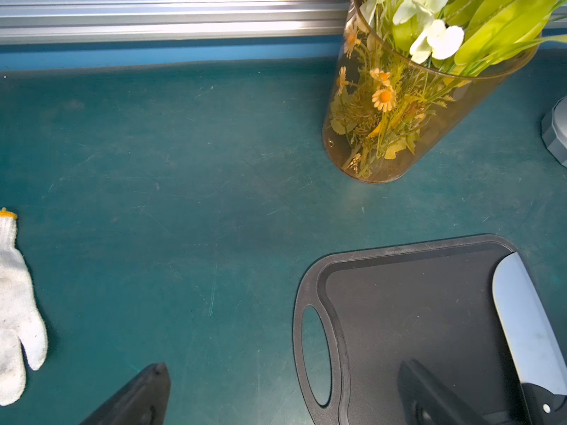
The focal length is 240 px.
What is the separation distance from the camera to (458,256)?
0.301m

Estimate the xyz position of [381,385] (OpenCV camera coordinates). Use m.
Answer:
(0.107, 0.177, 0.249)

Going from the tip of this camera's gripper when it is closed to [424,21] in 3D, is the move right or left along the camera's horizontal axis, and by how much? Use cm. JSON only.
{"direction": "right", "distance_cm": 10.1}

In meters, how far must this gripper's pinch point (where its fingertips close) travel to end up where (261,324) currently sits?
0.184

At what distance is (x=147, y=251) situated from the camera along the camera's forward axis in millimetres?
283

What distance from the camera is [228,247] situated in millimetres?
289

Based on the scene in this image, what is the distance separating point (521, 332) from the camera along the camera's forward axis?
0.882ft

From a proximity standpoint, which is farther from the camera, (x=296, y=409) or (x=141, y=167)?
(x=141, y=167)

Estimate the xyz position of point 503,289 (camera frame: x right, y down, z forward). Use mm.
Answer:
(271, 89, 286)

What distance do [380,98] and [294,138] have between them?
0.141m

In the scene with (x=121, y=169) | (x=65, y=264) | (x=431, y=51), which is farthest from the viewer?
(x=121, y=169)

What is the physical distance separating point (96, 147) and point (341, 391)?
41.6cm

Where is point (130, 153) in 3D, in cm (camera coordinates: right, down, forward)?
(-20.5, -7.3, 32.5)

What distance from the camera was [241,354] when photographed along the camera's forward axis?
25.2 cm

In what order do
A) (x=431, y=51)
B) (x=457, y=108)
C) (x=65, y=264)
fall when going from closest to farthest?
(x=431, y=51) < (x=457, y=108) < (x=65, y=264)

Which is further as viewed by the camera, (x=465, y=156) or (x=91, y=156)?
(x=465, y=156)

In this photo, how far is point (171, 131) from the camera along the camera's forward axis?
1.113ft

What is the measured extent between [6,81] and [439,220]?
635 mm

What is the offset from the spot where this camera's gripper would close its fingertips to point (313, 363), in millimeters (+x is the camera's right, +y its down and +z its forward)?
(32, 100, 160)

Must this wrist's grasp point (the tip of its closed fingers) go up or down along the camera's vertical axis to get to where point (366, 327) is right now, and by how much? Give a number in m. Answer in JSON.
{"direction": "down", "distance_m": 0.069}

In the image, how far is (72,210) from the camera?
0.969ft

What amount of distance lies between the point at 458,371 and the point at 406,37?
32.0 cm

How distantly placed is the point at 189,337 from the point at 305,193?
209 millimetres

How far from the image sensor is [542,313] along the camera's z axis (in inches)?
10.84

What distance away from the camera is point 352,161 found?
30.9 cm

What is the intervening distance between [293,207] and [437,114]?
175 mm

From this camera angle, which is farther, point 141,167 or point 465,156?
point 465,156
